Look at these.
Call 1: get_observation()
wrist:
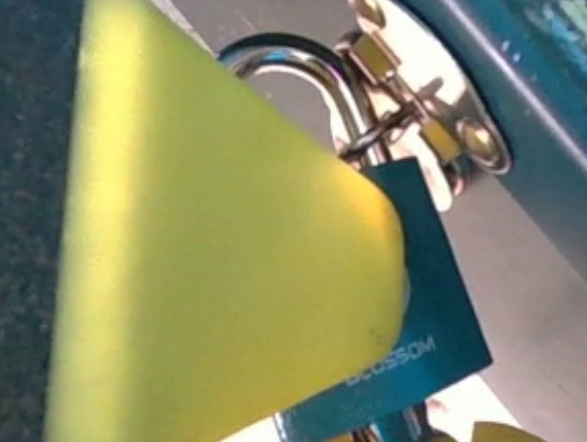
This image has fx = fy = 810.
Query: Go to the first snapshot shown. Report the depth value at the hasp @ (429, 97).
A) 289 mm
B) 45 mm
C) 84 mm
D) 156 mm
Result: C
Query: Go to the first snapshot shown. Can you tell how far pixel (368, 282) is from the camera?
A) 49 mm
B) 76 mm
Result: B
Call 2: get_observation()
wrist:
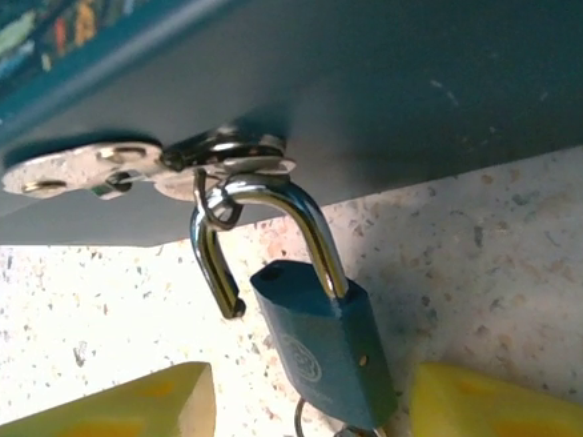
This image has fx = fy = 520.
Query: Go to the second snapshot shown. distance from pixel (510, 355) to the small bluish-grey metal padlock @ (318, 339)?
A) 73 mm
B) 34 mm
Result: B
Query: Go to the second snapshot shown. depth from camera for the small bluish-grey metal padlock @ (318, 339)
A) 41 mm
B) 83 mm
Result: B
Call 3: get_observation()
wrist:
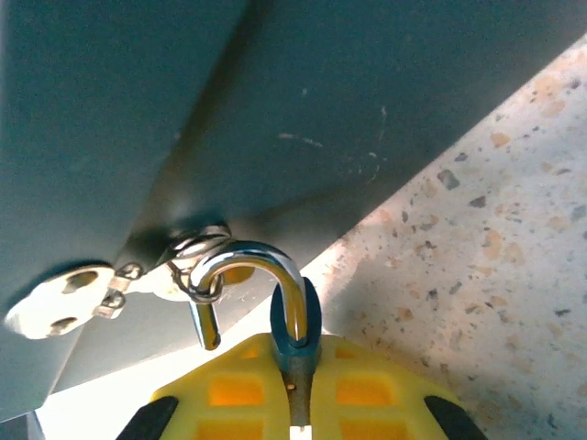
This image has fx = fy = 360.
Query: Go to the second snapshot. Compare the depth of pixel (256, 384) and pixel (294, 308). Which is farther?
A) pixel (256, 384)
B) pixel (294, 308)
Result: A
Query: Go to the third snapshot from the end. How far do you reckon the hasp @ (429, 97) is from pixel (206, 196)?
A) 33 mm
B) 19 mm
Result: A
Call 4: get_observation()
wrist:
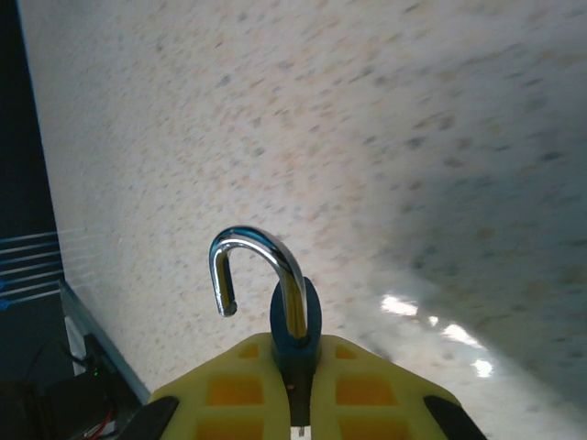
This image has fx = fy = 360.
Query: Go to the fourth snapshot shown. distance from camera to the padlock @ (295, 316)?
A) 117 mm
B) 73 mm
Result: B
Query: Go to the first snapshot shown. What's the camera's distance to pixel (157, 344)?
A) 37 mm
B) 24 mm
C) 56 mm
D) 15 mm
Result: C
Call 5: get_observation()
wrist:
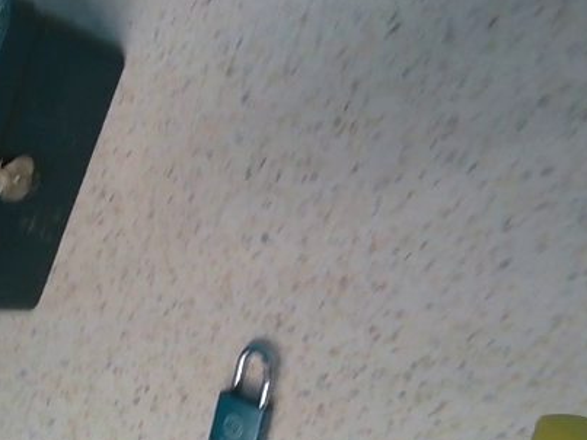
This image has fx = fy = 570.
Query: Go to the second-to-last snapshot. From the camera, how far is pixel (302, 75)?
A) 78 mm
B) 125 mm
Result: B
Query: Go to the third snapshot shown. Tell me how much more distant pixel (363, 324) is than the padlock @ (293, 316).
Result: 24 mm.
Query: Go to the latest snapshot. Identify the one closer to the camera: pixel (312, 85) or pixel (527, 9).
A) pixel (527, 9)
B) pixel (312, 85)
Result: A
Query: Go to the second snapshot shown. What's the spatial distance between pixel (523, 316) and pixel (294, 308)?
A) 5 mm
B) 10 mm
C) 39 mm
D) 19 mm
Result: C
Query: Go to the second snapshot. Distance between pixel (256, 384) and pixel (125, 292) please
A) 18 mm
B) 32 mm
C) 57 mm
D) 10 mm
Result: C
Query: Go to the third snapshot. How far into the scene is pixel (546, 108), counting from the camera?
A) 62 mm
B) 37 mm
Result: A
